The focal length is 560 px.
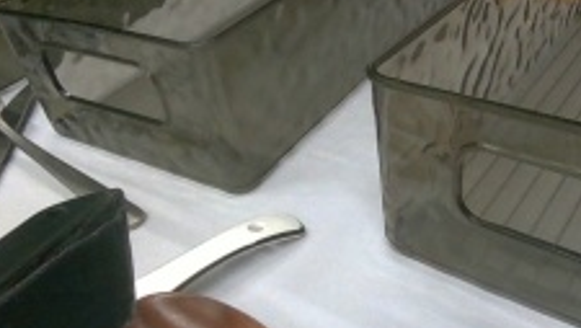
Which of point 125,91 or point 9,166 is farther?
point 125,91

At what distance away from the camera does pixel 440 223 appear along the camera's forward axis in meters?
0.190

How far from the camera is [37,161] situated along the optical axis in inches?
12.25

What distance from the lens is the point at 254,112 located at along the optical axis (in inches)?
9.94

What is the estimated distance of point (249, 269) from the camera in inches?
8.87

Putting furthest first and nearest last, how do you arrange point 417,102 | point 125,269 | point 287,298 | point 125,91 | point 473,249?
point 125,91 > point 287,298 > point 473,249 > point 417,102 > point 125,269

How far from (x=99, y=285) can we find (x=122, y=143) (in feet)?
0.764

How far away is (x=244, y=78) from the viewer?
0.241 m

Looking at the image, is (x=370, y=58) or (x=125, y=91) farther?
(x=125, y=91)

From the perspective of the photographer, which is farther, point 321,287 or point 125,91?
point 125,91

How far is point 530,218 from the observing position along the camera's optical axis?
21.6 centimetres

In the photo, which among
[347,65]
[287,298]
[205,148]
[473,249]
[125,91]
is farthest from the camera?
[125,91]

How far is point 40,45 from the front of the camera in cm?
28.9

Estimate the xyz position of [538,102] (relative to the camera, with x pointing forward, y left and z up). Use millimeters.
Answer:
(279, -128, 32)

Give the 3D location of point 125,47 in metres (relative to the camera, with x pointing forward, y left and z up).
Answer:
(0.246, 0.069, 0.049)

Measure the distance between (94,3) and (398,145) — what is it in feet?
0.797

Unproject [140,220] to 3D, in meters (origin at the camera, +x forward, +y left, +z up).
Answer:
(0.260, 0.067, -0.026)

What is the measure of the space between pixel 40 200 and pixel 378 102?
0.627 feet

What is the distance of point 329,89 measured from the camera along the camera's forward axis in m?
0.298

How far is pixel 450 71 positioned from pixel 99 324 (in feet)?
0.597

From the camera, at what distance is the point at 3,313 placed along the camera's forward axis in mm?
60

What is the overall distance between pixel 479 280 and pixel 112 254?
0.495 ft

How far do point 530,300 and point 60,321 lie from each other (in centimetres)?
16.0
